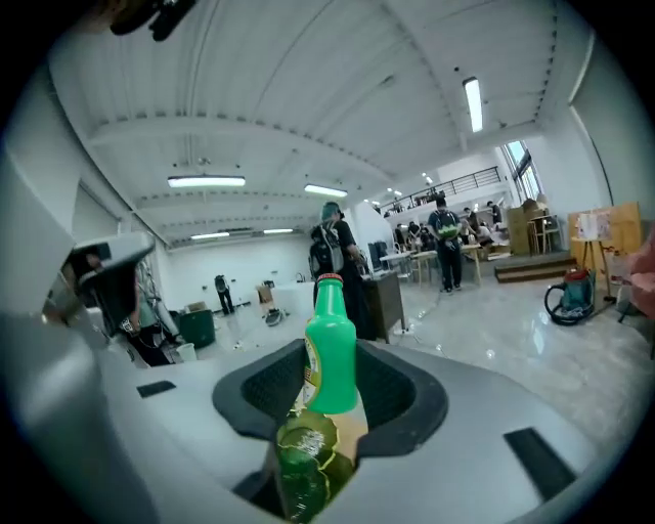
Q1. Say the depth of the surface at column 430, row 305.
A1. 2.21 meters.

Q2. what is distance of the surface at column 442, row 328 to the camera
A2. 1.53 meters.

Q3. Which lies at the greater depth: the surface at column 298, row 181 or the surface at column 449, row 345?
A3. The surface at column 298, row 181.

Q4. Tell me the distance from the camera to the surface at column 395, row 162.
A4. 3.03 meters.

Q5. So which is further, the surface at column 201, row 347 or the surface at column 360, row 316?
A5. The surface at column 201, row 347.

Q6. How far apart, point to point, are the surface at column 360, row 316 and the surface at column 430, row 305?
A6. 1.53 meters.

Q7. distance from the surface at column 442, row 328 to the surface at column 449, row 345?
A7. 0.37 meters.

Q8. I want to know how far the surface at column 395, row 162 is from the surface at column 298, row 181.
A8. 2.28 meters.

